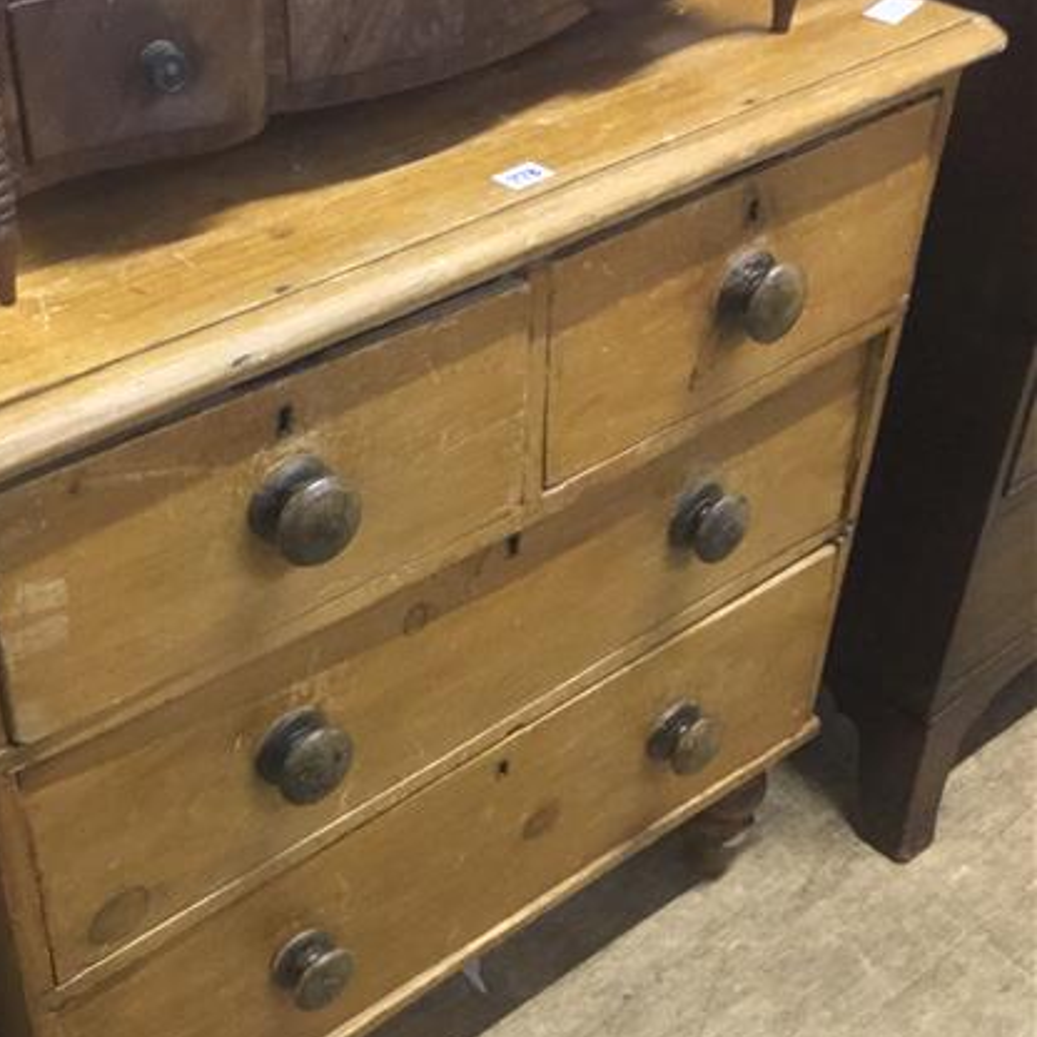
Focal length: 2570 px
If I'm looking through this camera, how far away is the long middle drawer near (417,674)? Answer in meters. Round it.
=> Approximately 1.7 m.
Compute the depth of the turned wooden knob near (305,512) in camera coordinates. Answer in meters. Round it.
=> Approximately 1.5 m.
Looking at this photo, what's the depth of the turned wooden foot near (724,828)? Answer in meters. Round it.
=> Approximately 2.2 m.
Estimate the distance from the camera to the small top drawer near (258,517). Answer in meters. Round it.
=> Approximately 1.5 m.
